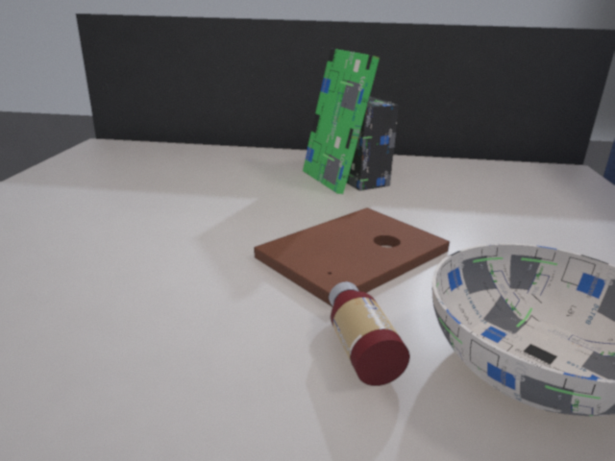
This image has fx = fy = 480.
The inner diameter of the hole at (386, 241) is 1.4in.
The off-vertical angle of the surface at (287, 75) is 0 degrees.
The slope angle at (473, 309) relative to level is 45 degrees.
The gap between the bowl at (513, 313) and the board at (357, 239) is 3.5in.
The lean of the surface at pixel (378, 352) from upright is 0 degrees.
